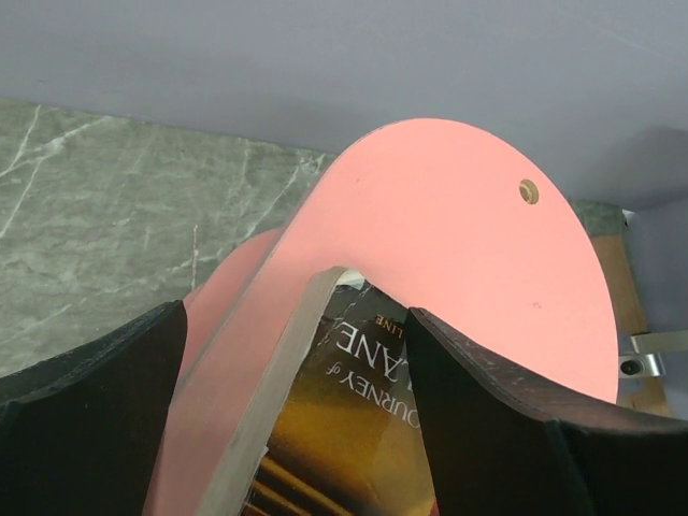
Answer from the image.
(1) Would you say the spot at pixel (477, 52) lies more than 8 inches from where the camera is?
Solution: yes
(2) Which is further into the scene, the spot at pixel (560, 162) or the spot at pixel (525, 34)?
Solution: the spot at pixel (560, 162)
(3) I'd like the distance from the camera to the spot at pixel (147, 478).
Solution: 4.5 inches
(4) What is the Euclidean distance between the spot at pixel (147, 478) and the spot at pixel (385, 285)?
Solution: 4.1 inches
